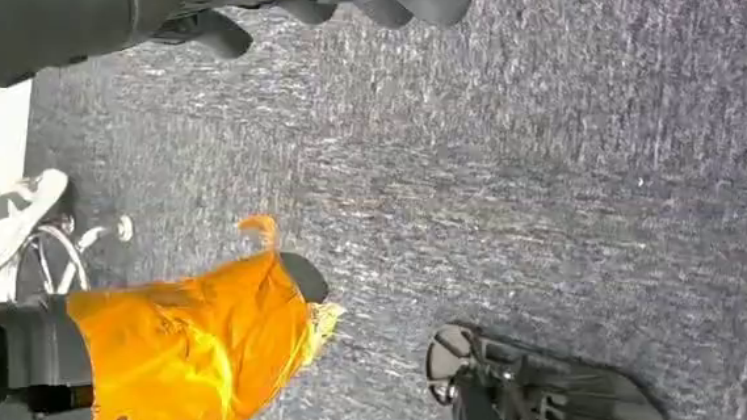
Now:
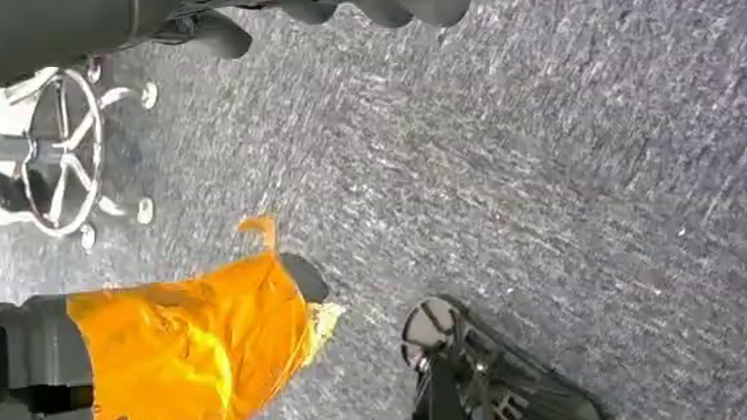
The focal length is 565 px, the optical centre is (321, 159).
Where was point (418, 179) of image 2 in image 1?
[393, 219]
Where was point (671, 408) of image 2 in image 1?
[700, 354]
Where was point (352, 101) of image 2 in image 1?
[313, 168]
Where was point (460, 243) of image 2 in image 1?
[451, 265]
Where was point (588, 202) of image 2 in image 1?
[551, 185]
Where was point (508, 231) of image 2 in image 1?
[490, 238]
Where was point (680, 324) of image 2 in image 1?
[674, 269]
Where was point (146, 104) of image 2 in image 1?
[124, 237]
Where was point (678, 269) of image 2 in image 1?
[651, 218]
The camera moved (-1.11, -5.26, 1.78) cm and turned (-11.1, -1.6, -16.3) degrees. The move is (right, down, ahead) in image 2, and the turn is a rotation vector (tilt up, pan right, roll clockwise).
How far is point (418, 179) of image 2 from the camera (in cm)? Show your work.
In image 1: (393, 219)
Lens distortion: small
Corrected for the turn = (393, 219) rotated by (11.1, 1.6, 16.3) degrees = (404, 131)
Disparity in y = 131 - 179 = -48 px
Pixels from centre = 131 - 159 = -28 px
Depth = (focal length × move down - pixels from centre × move ahead) / disparity = (565 × (-5.26) - (-28) × 1.78) / (-48) = (-2971.9 - (-49.84)) / (-48) = -2922.06 / (-48) = 60.9 cm
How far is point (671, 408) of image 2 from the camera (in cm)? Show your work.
In image 1: (700, 354)
Lens distortion: small
Corrected for the turn = (700, 354) rotated by (11.1, 1.6, 16.3) degrees = (646, 336)
Disparity in y = 336 - 408 = -72 px
Pixels from centre = 336 - 159 = 177 px
Depth = (focal length × move down - pixels from centre × move ahead) / disparity = (565 × (-5.26) - 177 × 1.78) / (-72) = (-2971.9 - 315.06) / (-72) = -3286.96 / (-72) = 45.7 cm
